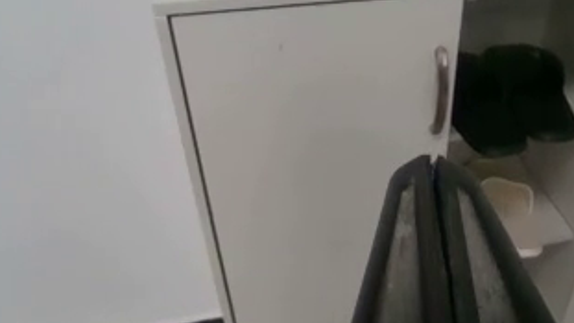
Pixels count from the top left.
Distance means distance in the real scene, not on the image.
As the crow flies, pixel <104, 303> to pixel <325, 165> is 51.8 cm.
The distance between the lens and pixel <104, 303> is 87.3 cm.
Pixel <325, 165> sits 48.3 cm from the camera.
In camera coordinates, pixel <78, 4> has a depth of 63.7 cm.
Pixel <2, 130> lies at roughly 70.5 cm from the camera.
